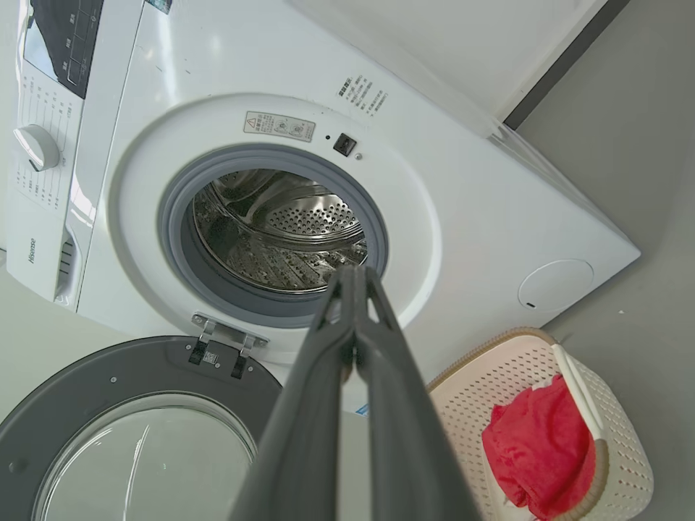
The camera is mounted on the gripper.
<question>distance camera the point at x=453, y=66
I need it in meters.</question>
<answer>0.910 m.</answer>
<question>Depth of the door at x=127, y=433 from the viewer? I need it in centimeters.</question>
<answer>51.9 cm.</answer>
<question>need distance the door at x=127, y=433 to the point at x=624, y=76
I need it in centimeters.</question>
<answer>113.6 cm.</answer>
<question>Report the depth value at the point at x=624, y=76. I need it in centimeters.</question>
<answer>73.0 cm.</answer>
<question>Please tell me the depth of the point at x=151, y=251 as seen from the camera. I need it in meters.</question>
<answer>0.558 m.</answer>
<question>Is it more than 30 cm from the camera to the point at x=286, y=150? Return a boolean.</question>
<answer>True</answer>
